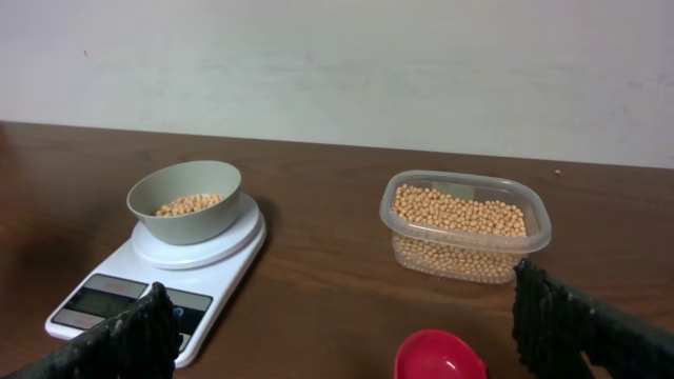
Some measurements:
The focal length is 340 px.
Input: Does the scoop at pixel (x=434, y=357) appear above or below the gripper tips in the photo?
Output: below
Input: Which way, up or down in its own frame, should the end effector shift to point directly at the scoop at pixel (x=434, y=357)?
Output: down
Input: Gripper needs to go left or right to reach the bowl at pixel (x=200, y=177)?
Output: left
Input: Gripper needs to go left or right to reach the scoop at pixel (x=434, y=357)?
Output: right
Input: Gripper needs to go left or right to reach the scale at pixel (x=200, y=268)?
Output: left
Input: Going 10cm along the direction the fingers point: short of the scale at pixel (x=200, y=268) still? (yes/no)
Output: yes
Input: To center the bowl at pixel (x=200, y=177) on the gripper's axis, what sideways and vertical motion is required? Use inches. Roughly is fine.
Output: 7in left / 4in down
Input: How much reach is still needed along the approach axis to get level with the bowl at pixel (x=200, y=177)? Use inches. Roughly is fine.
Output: 13in
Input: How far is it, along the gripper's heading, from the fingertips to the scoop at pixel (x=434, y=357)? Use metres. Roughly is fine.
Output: 0.12m
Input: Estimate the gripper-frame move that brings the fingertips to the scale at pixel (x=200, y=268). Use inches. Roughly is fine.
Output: 5in left / 6in down / 8in forward
